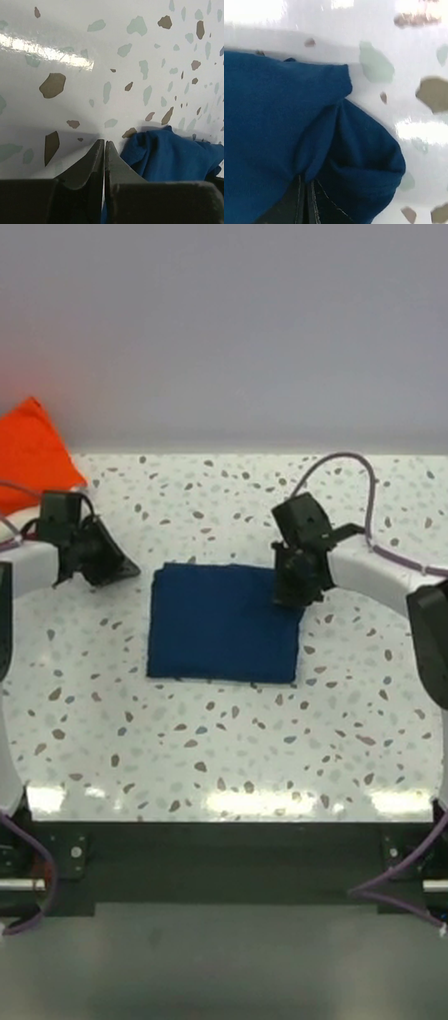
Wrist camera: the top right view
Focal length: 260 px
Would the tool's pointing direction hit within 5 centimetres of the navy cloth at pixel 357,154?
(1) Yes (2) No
1
